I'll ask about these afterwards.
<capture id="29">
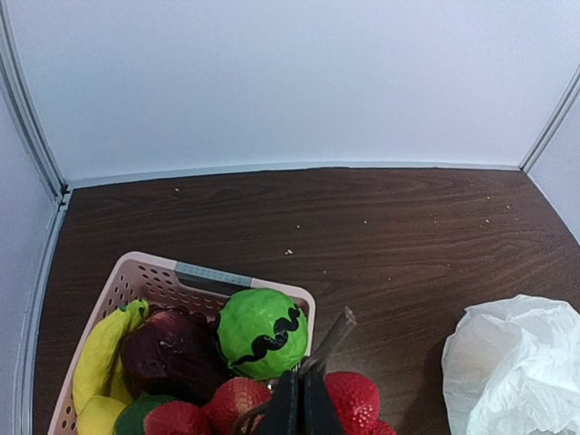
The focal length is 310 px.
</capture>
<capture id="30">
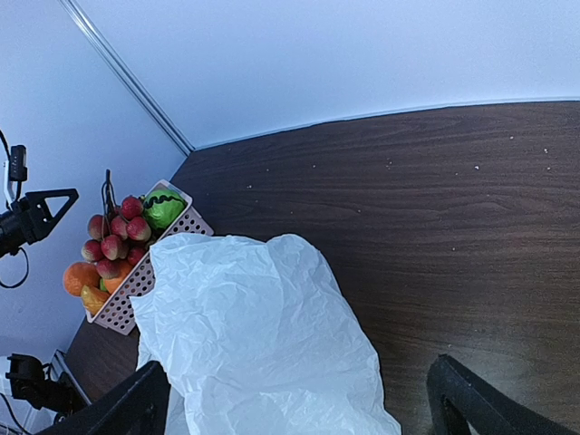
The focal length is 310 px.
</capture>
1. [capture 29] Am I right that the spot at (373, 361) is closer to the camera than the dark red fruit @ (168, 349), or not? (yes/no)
No.
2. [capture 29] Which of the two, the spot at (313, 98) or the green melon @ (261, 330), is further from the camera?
The spot at (313, 98).
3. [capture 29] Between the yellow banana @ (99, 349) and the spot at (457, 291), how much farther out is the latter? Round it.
0.22m.
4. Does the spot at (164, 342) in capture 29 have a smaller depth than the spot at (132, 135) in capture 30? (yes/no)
Yes.
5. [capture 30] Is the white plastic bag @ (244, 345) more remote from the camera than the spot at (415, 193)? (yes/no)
No.
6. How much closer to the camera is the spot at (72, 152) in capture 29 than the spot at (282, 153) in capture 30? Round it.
0.20m.
